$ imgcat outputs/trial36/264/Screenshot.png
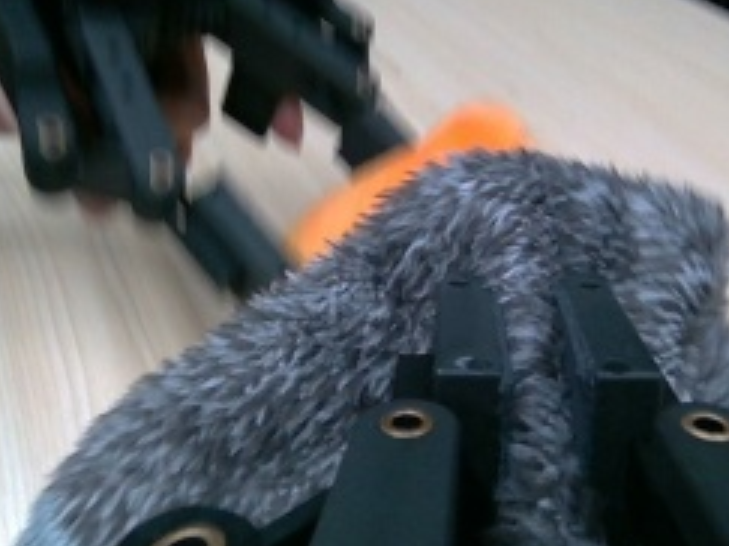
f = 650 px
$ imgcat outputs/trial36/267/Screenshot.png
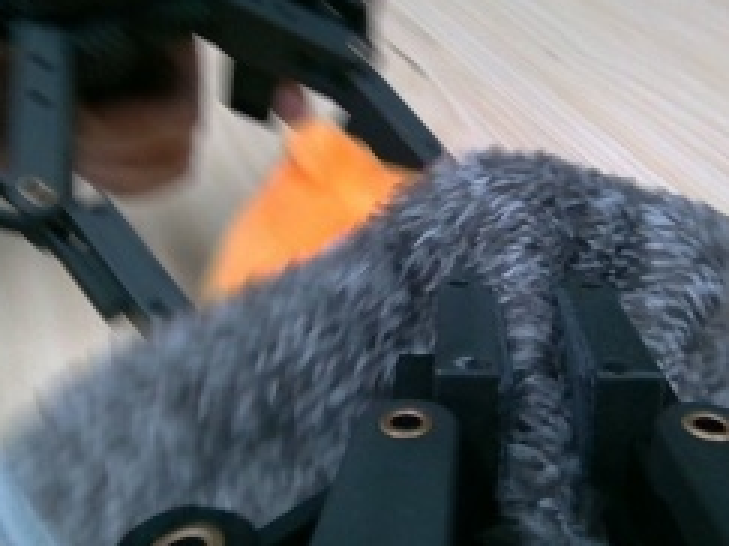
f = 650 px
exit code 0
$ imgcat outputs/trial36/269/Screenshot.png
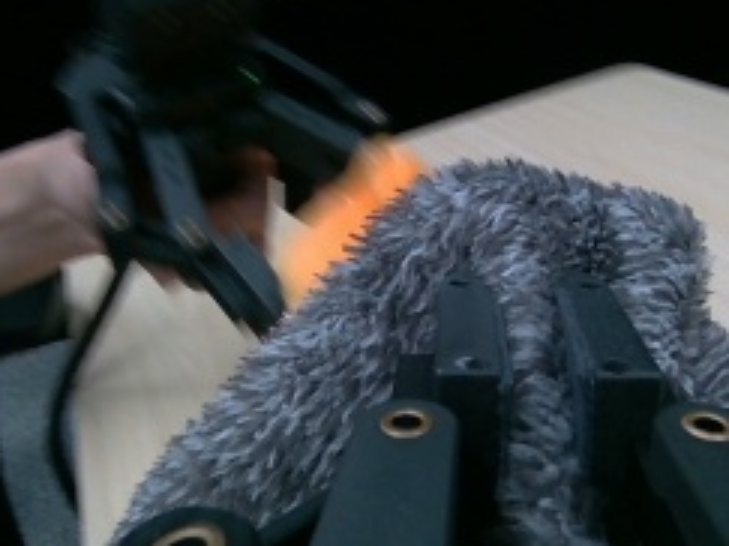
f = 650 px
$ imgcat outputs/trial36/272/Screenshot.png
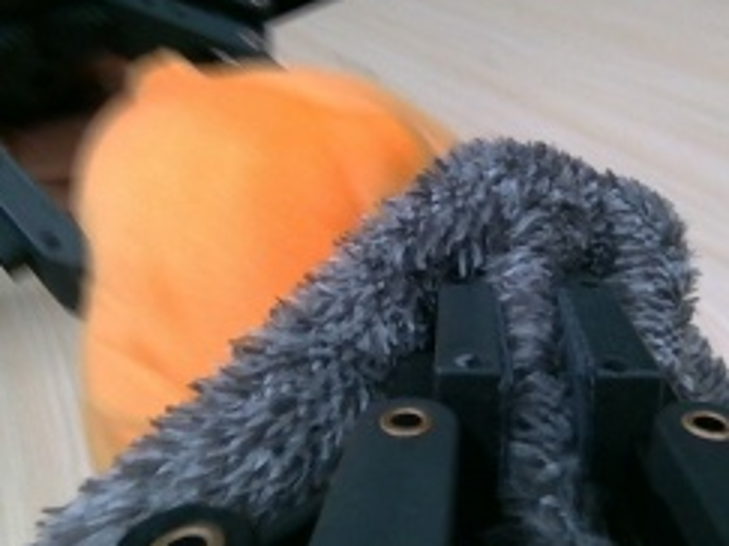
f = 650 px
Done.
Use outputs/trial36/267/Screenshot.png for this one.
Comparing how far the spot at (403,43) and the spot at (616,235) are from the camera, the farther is the spot at (403,43).
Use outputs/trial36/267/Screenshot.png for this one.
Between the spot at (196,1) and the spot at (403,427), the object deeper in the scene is the spot at (196,1).
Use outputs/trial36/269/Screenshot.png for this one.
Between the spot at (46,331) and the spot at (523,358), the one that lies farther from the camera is the spot at (46,331).
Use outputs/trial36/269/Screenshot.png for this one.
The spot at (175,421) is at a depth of 36.2 cm.
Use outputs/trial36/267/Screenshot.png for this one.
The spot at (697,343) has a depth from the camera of 9.3 cm.
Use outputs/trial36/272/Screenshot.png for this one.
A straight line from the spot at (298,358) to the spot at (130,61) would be 16.1 cm long.
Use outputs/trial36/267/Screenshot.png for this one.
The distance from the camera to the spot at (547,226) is 8.9 cm.
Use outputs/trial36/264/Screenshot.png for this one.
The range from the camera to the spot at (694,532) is 5.5 cm.
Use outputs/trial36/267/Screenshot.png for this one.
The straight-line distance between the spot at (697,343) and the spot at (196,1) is 15.4 cm.
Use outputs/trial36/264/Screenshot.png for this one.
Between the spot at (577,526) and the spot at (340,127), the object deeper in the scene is the spot at (340,127).
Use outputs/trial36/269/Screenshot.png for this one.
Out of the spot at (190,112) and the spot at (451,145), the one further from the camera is the spot at (451,145).
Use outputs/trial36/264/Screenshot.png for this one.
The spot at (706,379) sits 9.4 cm from the camera.
